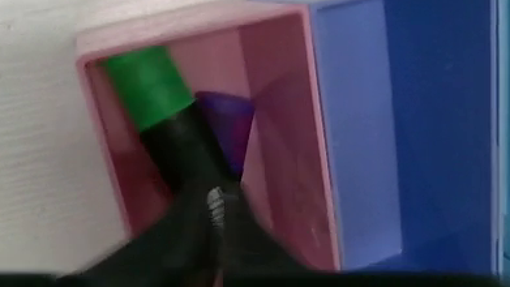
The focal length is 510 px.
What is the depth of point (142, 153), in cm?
21.8
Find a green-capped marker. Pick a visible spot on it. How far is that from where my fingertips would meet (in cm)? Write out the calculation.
Where the fingertips would meet: pixel (215, 191), depth ≈ 14.9 cm
Green-capped marker: pixel (179, 138), depth ≈ 18.5 cm
Forward = object depth - fingertip depth = 18.5 - 14.9 = 3.6 cm
Right of the fingertips ≈ -1.4 cm
Down from the fingertips ≈ -1.5 cm
Total distance = √(forward² + right² + down²) = √(3.6² + (-1.4)² + (-1.5)²) = 4.1 cm
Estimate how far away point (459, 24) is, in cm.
20.0
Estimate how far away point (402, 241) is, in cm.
29.1
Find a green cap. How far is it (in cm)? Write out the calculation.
Location: (153, 90)
Edges: (120, 97), (175, 67)
Size in the image = √((175 - 120)² + (97 - 67)²) = 63 px
True size ≈ 2.3 cm
Depth = focal length · true size / size in the image = 510 · 2.3 / 63 = 18.6 cm
